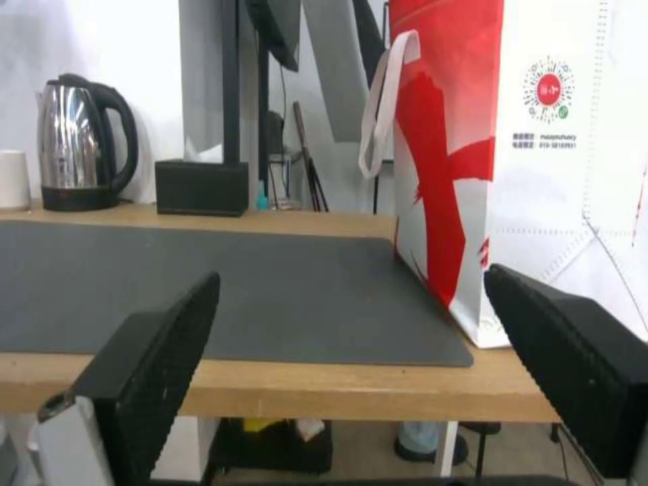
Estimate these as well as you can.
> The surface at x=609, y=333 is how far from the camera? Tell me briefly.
3.1 inches.
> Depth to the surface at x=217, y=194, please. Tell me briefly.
Depth: 31.5 inches.
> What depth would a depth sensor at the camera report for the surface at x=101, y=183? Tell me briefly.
Estimated at 31.5 inches.
